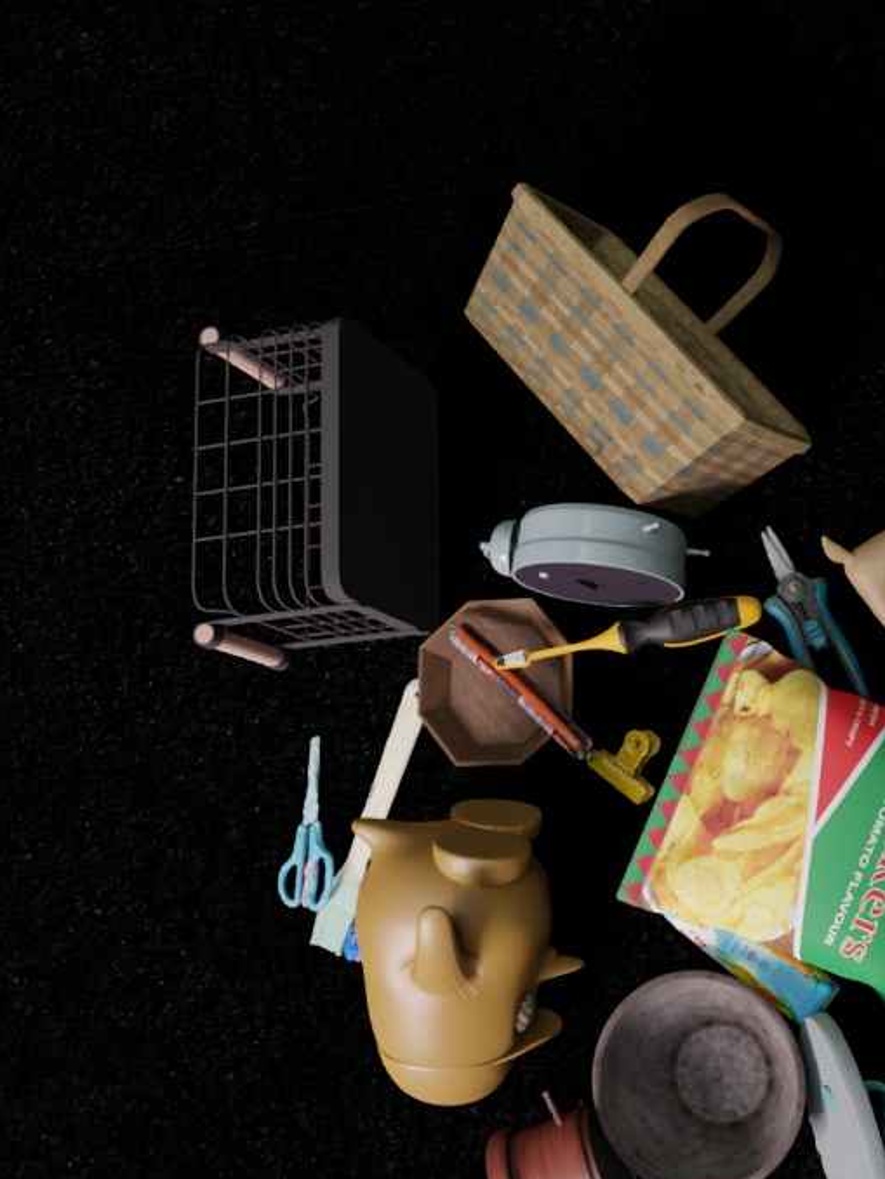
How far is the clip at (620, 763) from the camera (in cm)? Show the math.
Opposite edges: (633, 730), (633, 803)
True size parallel to the image plane ≈ 5.3 cm
Apparent size = 803 - 730 = 73 px
Focal length ≈ 1600 px
Distance = focal length · true size / apparent size = 1600 · 5.3 / 73 = 116.2 cm
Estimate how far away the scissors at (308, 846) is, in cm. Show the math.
Opposite edges: (320, 739), (281, 902)
True size parallel to the image plane ≈ 12.9 cm
Apparent size = √((320 - 281)² + (902 - 739)²) = 168 px
Distance = focal length · true size / apparent size = 1600 · 12.9 / 168 = 122.9 cm
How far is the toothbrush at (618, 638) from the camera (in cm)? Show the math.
Opposite edges: (496, 662), (762, 608)
True size parallel to the image plane ≈ 19.5 cm
Apparent size = √((762 - 496)² + (662 - 608)²) = 271 px
Distance = focal length · true size / apparent size = 1600 · 19.5 / 271 = 115.1 cm
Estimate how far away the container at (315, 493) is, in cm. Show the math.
Opposite edges: (284, 329), (284, 668)
True size parallel to the image plane ≈ 25.3 cm
Apparent size = 668 - 329 = 339 px
Distance = focal length · true size / apparent size = 1600 · 25.3 / 339 = 119.4 cm
